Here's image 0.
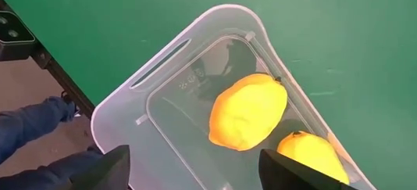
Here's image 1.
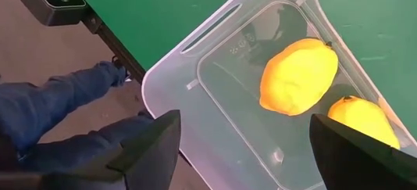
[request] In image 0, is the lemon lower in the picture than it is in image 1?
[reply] Yes
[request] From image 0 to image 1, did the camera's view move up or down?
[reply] Down
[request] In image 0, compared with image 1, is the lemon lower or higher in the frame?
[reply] Lower
